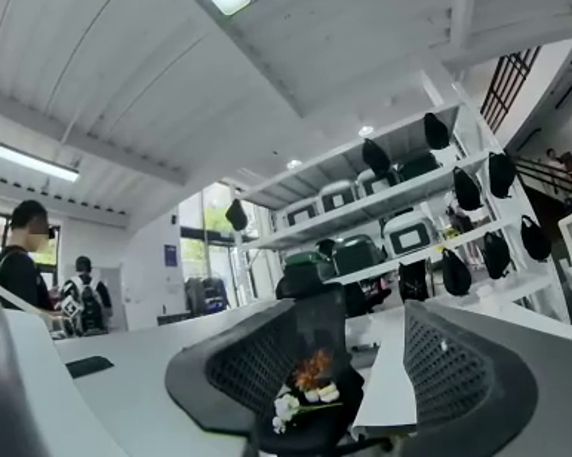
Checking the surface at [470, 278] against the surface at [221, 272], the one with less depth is the surface at [470, 278].
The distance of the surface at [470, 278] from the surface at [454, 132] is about 1.3 m.
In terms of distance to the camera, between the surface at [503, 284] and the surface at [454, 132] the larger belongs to the surface at [454, 132].
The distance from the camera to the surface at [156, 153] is 2.8 m.
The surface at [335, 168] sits 1.7 m from the camera.
